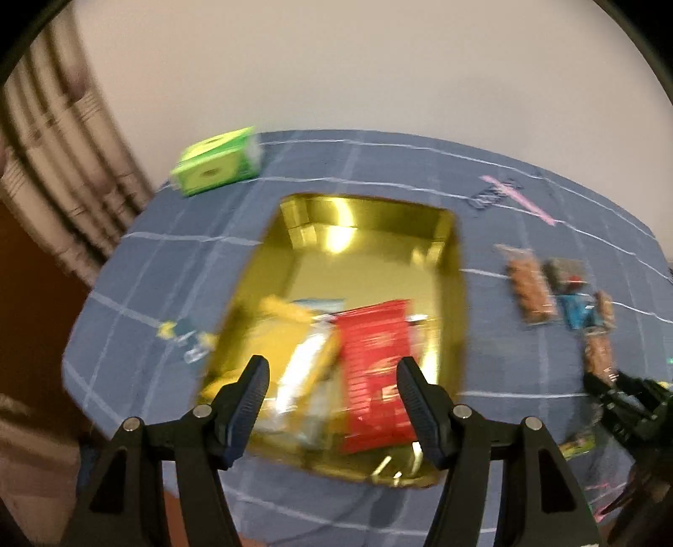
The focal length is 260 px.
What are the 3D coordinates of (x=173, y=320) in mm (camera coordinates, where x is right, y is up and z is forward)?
(-175, -33, 247)

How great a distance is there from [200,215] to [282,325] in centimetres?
25.0

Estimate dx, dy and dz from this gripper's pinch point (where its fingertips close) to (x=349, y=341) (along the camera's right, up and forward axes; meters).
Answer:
(0.013, -0.002, 0.055)

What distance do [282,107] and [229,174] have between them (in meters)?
0.199

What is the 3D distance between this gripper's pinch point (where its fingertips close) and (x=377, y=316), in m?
0.072

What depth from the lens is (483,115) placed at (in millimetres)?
320

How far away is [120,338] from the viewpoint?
24.2cm

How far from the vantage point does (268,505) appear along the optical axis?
150 mm

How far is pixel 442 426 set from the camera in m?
0.065

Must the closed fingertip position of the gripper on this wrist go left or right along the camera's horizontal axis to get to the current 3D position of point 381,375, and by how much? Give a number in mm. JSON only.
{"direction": "right", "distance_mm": 34}

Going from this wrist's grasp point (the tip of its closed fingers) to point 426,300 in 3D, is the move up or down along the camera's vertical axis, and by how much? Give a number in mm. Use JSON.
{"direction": "up", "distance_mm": 25}

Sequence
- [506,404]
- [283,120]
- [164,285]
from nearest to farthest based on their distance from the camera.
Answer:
[506,404]
[164,285]
[283,120]

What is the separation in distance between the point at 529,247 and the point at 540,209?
0.103 metres

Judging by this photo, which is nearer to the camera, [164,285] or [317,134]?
[164,285]

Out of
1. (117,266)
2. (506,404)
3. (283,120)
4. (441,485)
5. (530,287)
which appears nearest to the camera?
(441,485)

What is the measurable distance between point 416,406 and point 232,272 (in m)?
0.243

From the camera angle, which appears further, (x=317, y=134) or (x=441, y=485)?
(x=317, y=134)

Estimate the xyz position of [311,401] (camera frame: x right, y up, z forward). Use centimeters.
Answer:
(-1.5, -8.2, 17.9)

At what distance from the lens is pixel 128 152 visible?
0.555 metres

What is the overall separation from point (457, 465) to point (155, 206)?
0.522 metres

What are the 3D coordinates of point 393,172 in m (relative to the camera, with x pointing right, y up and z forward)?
(0.090, 0.170, 0.339)

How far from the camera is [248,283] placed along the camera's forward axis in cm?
21.1

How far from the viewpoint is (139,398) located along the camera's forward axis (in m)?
0.202

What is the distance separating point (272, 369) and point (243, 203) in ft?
0.824

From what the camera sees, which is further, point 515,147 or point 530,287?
point 515,147

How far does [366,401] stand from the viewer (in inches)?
6.36

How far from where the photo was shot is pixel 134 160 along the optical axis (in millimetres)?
590
